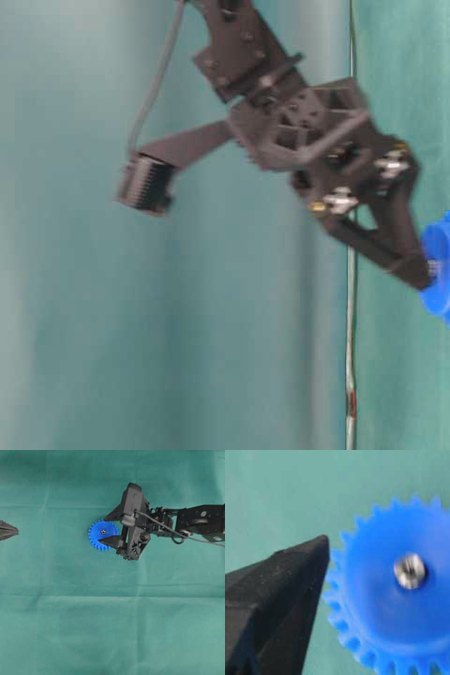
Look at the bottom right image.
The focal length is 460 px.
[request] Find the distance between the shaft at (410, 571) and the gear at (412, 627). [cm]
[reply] 2 cm.
